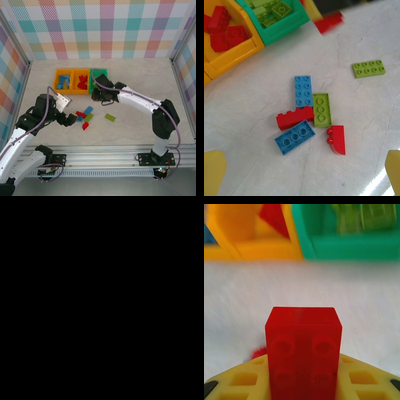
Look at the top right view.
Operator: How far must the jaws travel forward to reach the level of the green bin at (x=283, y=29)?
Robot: Around 0.293 meters forward.
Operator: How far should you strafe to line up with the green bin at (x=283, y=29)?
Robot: 0.042 meters left.
